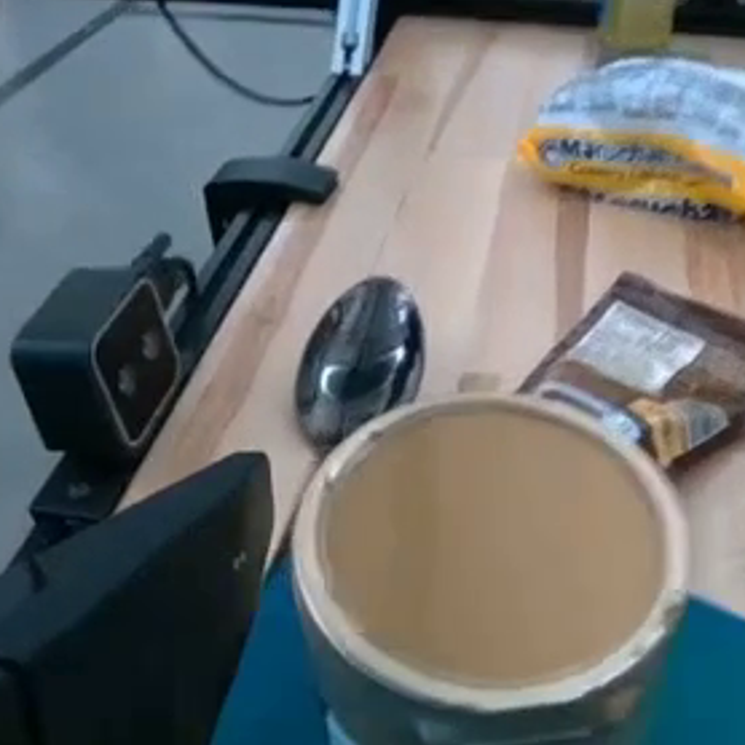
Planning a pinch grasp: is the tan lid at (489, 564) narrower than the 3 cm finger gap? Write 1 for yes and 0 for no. 0
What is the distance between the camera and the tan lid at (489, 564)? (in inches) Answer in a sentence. Looking through the camera, the tan lid at (489, 564) is about 5.2 in away.
